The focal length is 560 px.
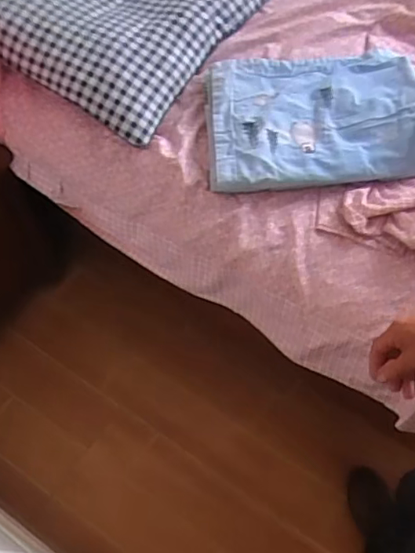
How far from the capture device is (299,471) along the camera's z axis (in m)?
1.229

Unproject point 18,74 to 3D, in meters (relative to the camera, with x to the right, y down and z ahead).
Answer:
(-0.310, -0.327, 0.941)

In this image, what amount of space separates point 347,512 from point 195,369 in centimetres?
47.2

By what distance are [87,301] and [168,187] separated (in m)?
0.516

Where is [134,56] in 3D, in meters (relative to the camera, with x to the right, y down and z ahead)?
(-0.118, -0.352, 0.931)

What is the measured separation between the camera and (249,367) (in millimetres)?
1344

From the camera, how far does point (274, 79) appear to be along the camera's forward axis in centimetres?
98.9

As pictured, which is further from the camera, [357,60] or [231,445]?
[231,445]

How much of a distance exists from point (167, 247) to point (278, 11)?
497 mm

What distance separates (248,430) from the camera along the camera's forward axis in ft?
4.181

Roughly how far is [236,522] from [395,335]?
0.738 metres

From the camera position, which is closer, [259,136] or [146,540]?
[259,136]

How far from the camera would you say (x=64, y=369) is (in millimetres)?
1303

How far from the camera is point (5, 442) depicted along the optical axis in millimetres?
1230

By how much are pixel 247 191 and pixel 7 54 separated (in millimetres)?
445

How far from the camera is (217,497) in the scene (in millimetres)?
1205

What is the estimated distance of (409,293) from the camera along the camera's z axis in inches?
33.00

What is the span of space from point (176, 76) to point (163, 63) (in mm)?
30

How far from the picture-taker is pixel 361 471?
3.979 ft

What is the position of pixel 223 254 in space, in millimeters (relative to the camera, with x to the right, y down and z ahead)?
(27, -34, 907)

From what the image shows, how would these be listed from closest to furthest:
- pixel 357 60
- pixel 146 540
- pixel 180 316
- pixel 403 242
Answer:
pixel 403 242, pixel 357 60, pixel 146 540, pixel 180 316

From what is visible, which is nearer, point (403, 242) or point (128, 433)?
point (403, 242)

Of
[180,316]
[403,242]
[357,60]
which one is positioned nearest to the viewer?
[403,242]
